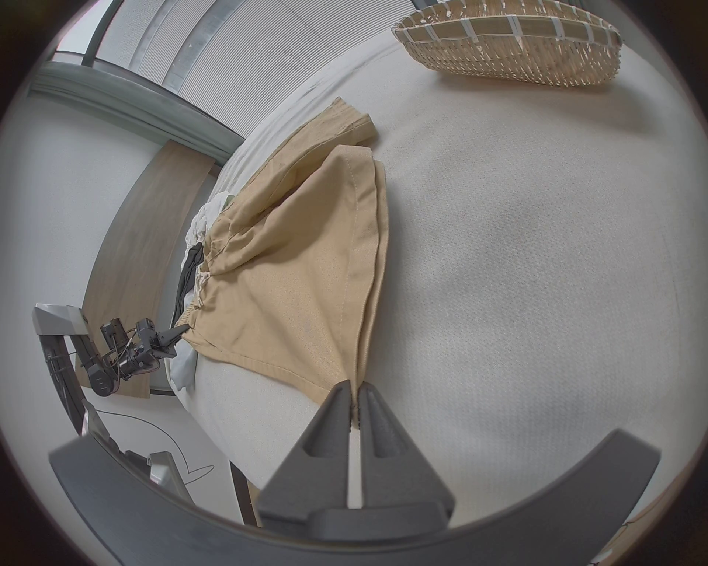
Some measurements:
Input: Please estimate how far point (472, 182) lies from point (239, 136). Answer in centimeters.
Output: 149.3
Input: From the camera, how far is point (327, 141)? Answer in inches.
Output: 6.4
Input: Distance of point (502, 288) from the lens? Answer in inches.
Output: 3.3
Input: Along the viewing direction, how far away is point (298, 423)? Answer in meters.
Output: 0.140
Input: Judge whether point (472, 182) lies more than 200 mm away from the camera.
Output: no
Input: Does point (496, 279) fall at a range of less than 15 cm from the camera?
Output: yes
